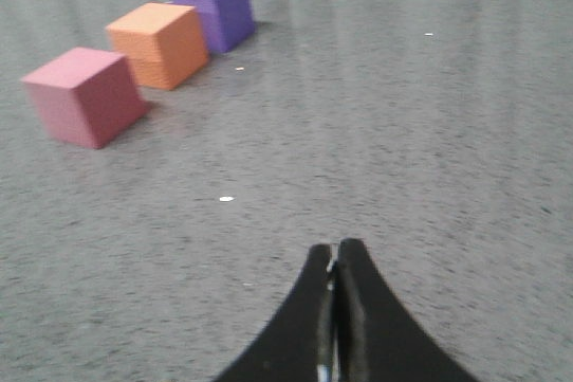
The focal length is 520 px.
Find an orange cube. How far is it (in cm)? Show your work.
Pixel: (161, 39)
Endpoints: (142, 6), (183, 80)
Apparent size = √((183 − 142)² + (80 − 6)²) = 85 px
True size ≈ 8.4 cm
Depth = focal length × true size ÷ apparent size = 520 × 8.4 ÷ 85 = 51.4 cm
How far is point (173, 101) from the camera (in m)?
0.49
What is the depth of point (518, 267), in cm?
29.5
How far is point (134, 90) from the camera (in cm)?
45.7
